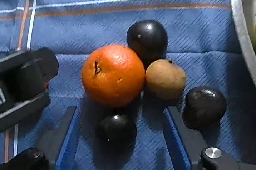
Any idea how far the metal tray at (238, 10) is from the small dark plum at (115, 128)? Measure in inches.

Roughly 4.2 inches.

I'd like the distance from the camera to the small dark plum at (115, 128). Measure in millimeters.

The small dark plum at (115, 128) sits about 127 millimeters away.

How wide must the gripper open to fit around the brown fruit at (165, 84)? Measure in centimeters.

I'd say 2.7 centimeters.

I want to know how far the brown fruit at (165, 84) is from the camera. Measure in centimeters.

I'd estimate 12.9 centimeters.

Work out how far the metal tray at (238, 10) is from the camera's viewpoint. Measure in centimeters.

About 12.2 centimeters from the camera.

